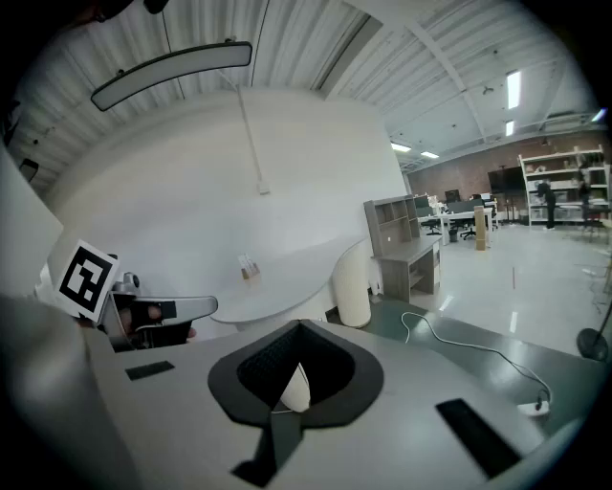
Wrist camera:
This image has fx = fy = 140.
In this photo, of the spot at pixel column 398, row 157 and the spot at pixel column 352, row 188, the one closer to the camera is the spot at pixel column 352, row 188.
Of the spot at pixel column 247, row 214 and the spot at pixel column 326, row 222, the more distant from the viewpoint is the spot at pixel column 326, row 222.
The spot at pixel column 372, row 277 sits 1.54 m from the camera.
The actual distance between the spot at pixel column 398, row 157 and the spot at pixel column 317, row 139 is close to 4.48 m.
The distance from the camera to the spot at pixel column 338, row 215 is 1.35 m.
